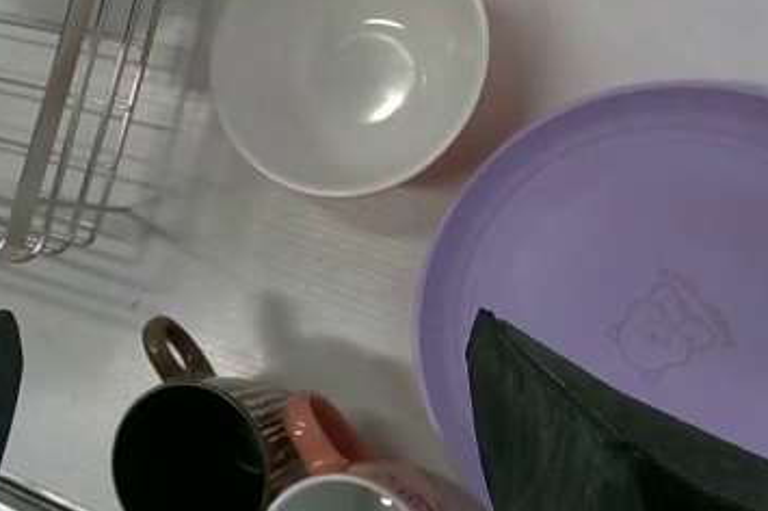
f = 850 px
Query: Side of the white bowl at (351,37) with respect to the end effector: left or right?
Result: Right
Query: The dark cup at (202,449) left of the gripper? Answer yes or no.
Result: Yes
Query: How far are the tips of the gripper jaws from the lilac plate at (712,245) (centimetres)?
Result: About 26.7 centimetres
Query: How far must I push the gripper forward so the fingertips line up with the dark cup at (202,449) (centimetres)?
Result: About 8.5 centimetres
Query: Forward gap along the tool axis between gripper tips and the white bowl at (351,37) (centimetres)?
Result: About 24.3 centimetres
